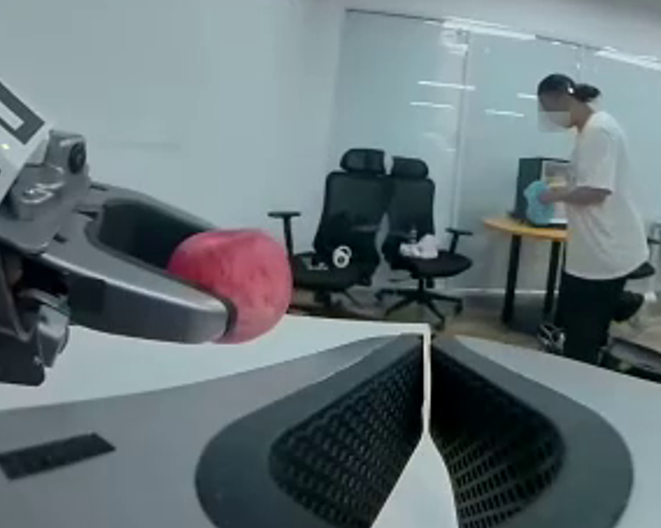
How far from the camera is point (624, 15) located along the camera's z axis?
70.44 inches

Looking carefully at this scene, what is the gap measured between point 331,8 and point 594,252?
2.468 metres

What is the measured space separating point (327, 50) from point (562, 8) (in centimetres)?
202.2

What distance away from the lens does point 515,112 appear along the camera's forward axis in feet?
7.434

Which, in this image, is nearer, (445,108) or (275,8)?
(275,8)

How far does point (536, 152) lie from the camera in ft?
7.633

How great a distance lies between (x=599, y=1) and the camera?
1805mm

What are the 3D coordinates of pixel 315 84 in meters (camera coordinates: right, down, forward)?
(-0.168, -1.301, 2.432)

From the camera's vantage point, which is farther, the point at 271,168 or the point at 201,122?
the point at 271,168

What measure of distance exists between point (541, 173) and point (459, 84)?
98.3 cm

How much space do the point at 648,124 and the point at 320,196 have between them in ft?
9.608

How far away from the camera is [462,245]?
2.650 metres

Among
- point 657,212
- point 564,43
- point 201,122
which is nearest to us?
point 201,122

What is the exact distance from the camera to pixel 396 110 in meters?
2.418

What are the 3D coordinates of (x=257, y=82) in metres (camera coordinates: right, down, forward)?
(-0.431, -0.921, 1.738)

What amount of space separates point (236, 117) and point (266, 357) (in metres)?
1.337

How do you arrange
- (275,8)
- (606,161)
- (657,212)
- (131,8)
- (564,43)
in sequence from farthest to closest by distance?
(657,212) → (564,43) → (275,8) → (606,161) → (131,8)

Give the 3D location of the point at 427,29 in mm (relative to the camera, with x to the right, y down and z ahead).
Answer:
(655, -1761, 2187)

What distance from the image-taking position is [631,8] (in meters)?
1.747

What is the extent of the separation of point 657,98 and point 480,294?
2423 mm

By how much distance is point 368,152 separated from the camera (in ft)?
7.117

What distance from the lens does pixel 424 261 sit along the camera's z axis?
2.274 meters

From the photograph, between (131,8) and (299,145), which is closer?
(131,8)
